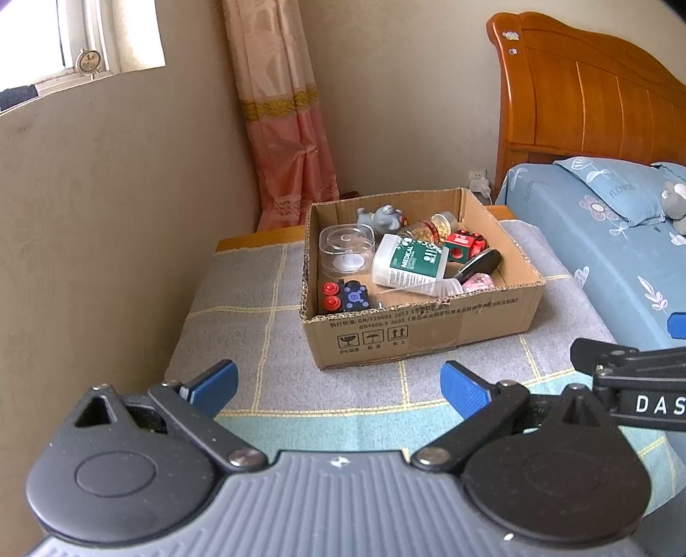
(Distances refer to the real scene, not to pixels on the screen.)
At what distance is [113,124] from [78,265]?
0.677 ft

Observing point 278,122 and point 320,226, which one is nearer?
point 320,226

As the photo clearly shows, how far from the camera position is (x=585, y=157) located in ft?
2.771

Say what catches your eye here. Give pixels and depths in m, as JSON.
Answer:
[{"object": "cardboard box", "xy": [422, 330], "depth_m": 0.300}, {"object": "white medical bottle", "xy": [407, 264], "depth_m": 0.352}, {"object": "grey figurine", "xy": [383, 217], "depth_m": 0.422}, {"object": "red toy train", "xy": [464, 245], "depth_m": 0.385}, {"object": "red-and-blue toy block", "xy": [344, 296], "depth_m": 0.348}, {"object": "grey checked blanket", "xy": [240, 309], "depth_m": 0.414}]

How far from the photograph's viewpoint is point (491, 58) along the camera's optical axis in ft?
2.922

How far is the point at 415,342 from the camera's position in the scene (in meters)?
0.313

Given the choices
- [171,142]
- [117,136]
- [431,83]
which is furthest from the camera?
[431,83]

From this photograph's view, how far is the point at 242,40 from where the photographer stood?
0.628 m

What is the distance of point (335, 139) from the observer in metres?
1.143

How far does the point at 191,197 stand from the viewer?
22.07 inches

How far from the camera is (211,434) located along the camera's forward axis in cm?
6.8

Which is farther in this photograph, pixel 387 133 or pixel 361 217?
pixel 387 133

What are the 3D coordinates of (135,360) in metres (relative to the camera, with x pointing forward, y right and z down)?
(0.365, -0.278, 0.100)

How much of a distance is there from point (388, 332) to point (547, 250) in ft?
1.143

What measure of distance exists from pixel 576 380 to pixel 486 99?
1.172m

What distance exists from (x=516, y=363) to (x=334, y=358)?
197mm

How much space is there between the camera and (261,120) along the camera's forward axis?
2.598ft

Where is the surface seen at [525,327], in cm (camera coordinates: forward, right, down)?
(31.7, 21.1, 4.5)
